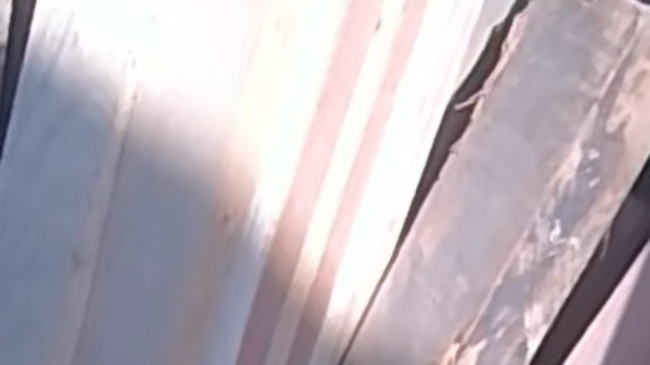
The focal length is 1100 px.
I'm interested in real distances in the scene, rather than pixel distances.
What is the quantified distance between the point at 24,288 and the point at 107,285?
0.251ft

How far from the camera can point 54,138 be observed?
0.730 m

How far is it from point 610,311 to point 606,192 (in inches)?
3.39

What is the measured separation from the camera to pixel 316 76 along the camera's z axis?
0.684 meters

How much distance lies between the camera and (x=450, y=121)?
87.2 centimetres

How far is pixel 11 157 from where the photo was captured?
76.0cm

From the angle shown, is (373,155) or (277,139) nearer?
(277,139)

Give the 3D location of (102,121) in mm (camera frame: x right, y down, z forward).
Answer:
(-143, -39, 712)

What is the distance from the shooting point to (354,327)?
35.35 inches

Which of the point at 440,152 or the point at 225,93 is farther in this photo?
the point at 440,152

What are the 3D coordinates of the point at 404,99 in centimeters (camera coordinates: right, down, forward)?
(5.9, -6.1, 81.4)

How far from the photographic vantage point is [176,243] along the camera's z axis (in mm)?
703

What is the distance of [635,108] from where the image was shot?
0.776m

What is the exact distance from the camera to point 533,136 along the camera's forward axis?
0.790 metres

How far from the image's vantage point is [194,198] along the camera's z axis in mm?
696

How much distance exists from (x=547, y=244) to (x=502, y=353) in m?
0.095

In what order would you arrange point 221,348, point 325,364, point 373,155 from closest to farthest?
point 221,348 → point 373,155 → point 325,364

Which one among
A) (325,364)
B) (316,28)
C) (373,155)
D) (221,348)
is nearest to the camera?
(316,28)

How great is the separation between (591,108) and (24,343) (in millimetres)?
430

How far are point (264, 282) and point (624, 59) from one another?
289 mm

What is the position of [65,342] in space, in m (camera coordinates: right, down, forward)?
(-0.178, 0.110, 0.752)

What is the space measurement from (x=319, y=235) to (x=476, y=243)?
0.401 feet

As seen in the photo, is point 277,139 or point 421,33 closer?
point 277,139
